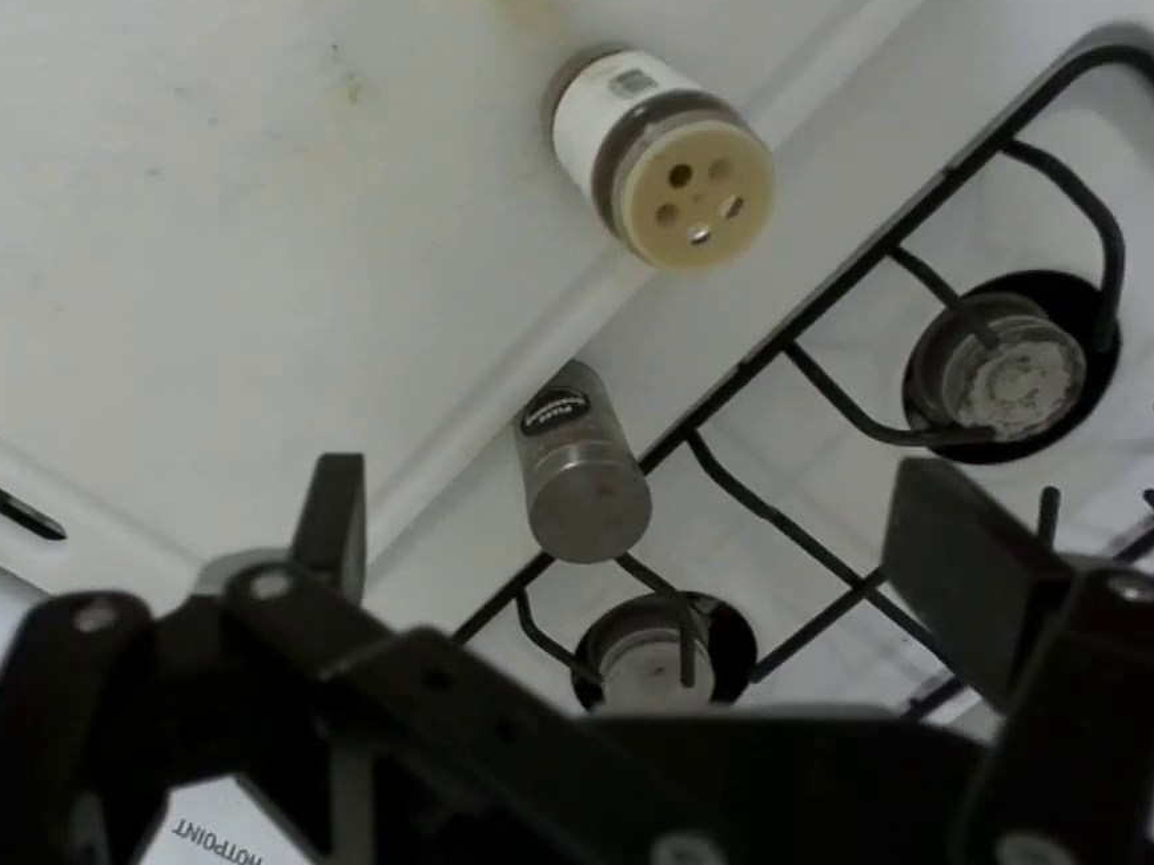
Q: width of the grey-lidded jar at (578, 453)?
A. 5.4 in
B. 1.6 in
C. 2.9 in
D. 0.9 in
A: B
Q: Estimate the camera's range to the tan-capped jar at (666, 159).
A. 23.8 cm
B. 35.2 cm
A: A
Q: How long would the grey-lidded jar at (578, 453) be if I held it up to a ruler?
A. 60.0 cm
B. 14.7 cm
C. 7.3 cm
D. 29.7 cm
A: C
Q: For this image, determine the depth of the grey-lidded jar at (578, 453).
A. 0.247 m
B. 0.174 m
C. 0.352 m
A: C
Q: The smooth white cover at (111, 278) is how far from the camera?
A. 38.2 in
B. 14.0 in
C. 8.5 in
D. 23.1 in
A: B
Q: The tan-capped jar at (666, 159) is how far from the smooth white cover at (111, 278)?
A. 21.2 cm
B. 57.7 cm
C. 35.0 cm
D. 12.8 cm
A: A
